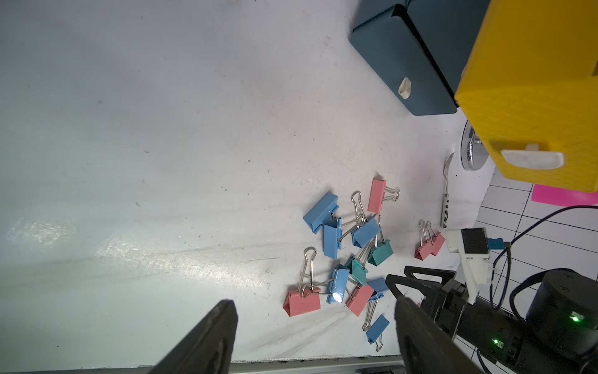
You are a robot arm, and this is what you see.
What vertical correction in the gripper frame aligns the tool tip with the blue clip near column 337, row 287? 0.180 metres down.
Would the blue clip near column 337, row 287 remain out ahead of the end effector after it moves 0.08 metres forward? yep
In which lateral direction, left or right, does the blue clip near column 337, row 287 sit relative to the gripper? Right.
